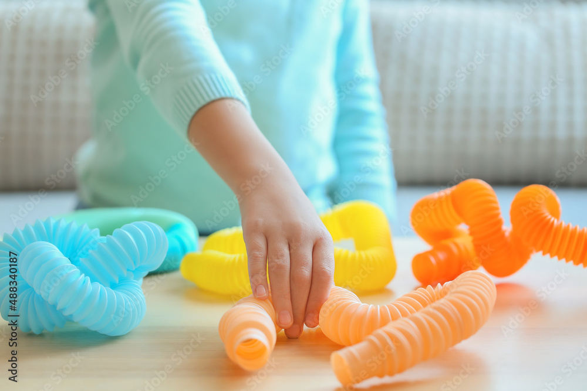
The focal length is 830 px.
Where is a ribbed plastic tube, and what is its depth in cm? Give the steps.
Location: (366, 325)
Edge pixels: (223, 341), (491, 310)
Span in the image = √((491 − 223)² + (341 − 310)²) = 270 px
True span ≈ 16.0 cm
Distance from the camera = focal length × true span / span in the image = 830 × 16.0 / 270 = 49.2 cm
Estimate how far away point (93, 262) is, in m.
0.531
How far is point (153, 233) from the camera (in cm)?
53.5
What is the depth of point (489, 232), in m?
0.616
